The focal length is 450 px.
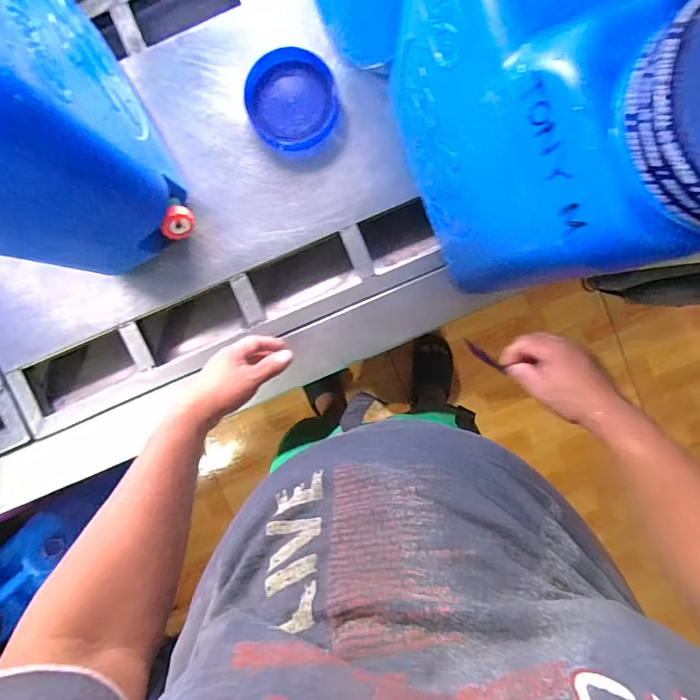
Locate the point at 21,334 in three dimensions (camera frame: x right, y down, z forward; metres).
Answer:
(-0.496, -0.024, 0.676)

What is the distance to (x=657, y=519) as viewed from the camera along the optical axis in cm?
37.5

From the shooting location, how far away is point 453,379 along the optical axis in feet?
4.40

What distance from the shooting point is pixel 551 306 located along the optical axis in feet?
4.12

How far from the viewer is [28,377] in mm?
673

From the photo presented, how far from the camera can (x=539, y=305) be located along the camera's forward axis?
1.26 m

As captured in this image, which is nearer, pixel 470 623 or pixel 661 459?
pixel 470 623

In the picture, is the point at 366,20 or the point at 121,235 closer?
the point at 121,235

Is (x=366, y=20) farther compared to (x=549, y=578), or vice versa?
(x=366, y=20)

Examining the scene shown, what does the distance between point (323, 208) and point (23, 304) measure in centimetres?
47.1

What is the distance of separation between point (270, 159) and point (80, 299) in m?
0.34

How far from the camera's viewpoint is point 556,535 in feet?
0.98

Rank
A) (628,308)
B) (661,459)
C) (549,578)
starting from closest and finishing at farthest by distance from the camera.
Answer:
(549,578), (661,459), (628,308)

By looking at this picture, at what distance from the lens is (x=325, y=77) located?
623 mm

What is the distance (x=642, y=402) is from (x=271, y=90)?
132.5 centimetres

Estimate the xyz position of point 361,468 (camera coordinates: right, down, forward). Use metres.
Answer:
(0.008, 0.084, 0.314)

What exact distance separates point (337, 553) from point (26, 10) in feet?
1.53

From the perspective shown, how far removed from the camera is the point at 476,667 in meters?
0.22

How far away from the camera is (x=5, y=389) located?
26.65 inches

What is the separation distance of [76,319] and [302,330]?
33.2cm

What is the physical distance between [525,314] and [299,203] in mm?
865

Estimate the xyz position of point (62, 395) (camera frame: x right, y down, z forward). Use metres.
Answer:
(-0.470, 0.075, 0.731)

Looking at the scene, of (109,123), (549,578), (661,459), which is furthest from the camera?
(109,123)
